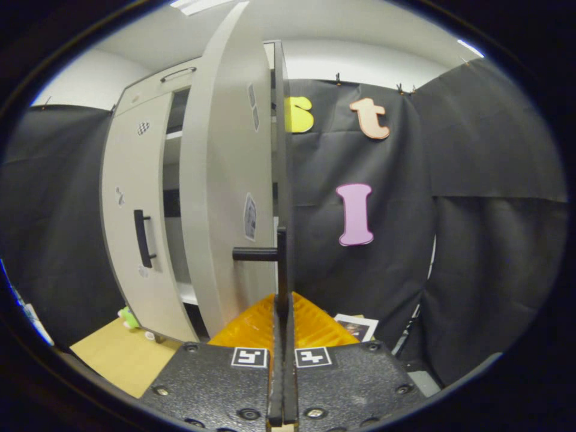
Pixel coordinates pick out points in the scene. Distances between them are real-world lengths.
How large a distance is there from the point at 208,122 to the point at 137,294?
1.974ft

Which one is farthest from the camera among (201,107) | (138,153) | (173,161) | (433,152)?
(433,152)

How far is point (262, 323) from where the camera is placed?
96 mm

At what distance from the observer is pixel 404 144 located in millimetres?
825

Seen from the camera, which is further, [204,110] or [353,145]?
[353,145]

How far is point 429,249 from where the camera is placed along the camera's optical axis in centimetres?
85.3

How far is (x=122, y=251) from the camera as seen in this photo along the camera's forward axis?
0.369 m

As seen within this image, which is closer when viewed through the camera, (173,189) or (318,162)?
(173,189)

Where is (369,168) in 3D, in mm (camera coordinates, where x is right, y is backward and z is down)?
(393, -839, -259)

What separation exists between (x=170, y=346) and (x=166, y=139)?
0.852 m

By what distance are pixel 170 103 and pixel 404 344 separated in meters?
1.949

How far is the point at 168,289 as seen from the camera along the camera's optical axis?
37.9cm

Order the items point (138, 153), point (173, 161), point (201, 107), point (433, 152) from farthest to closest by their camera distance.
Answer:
point (433, 152) > point (173, 161) > point (138, 153) > point (201, 107)

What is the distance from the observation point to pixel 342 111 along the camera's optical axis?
82.7 centimetres

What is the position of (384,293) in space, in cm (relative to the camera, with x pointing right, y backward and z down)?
(54.8, -90.6, 48.6)

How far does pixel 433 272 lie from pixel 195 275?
119.6 cm

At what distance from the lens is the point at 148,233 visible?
35.6 cm

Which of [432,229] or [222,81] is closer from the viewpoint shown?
[222,81]

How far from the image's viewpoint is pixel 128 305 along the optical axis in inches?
15.95

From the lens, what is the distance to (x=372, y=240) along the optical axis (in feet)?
2.876

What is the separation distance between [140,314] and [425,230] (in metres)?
1.341

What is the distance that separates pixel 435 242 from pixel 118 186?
4.479 ft

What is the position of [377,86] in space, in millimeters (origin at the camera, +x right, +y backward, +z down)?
(537, -796, -869)
